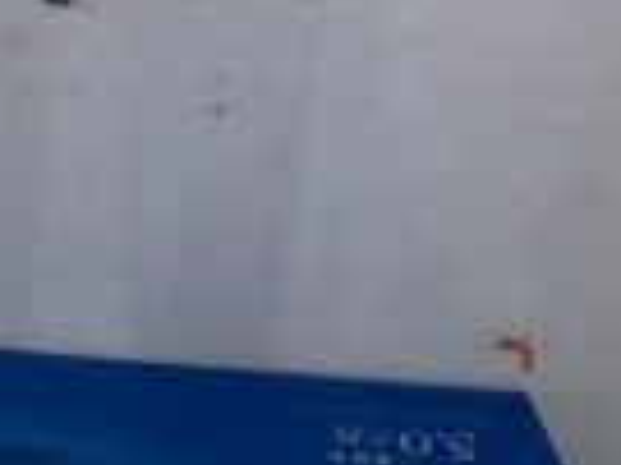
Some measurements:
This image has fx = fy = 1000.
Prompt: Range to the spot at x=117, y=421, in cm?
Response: Somewhere near 21.4 centimeters.

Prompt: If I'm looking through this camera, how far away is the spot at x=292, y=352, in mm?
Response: The spot at x=292, y=352 sits about 245 millimeters away.

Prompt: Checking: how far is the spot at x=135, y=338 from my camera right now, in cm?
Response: The spot at x=135, y=338 sits about 24.1 centimeters away.

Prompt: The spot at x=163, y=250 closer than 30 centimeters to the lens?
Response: yes

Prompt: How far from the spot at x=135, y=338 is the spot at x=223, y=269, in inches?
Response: Straight line: 1.1 inches.

